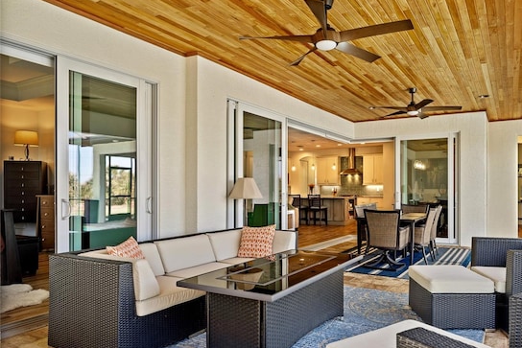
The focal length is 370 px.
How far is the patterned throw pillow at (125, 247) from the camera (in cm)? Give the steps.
Edge pixels: (105, 250), (142, 250)
True size ≈ 29.0 cm
Apparent size = 142 - 105 = 37 px
Depth = focal length × true size / apparent size = 370 × 29.0 / 37 = 290.0 cm
